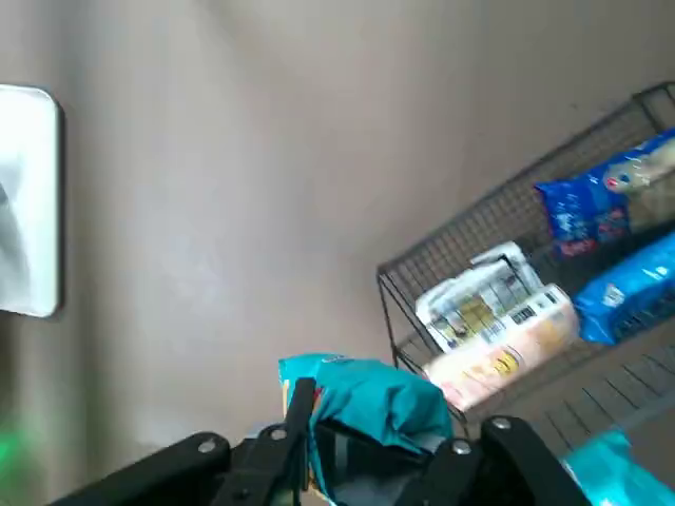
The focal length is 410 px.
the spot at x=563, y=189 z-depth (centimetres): 49.4
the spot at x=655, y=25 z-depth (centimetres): 49.9
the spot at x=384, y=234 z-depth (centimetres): 59.7
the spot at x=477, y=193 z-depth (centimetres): 56.6
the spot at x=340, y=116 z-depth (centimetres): 58.0
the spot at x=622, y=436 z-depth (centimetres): 22.9
